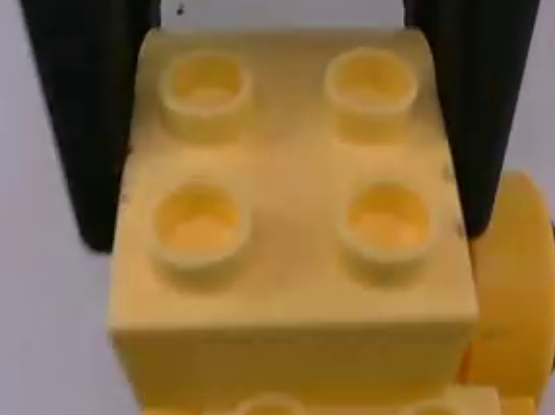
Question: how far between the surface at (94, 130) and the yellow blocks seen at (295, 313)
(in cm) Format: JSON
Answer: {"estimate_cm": 2.6}

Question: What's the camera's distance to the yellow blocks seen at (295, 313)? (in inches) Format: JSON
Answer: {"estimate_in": 2.6}

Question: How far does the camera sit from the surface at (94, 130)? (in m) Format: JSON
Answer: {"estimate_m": 0.073}

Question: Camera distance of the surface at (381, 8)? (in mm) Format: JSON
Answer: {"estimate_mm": 168}

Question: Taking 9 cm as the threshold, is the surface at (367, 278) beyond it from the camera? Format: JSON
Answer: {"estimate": false}

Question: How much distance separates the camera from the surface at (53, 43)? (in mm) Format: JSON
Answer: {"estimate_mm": 70}

